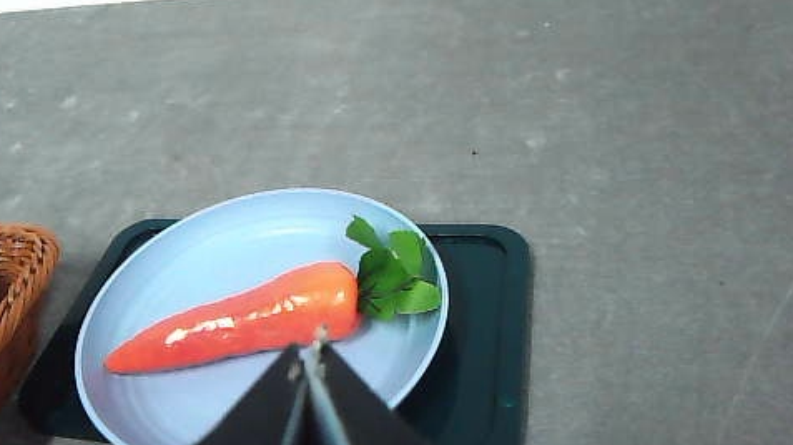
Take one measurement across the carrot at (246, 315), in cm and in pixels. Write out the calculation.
Real size ≈ 12.1 cm
Opposite edges: (132, 337), (357, 295)
Size in the image = √((357 − 132)² + (337 − 295)²) = 229 px
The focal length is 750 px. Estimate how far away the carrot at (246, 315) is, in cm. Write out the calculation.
Depth = focal length × real size ÷ size in the image = 750 × 12.1 ÷ 229 = 39.6 cm
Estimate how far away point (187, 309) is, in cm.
40.0
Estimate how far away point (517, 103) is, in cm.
54.0
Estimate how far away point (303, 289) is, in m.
0.38
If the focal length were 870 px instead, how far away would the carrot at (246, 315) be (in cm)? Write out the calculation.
Depth = focal length × real size ÷ size in the image = 870 × 12.1 ÷ 229 = 46.0 cm
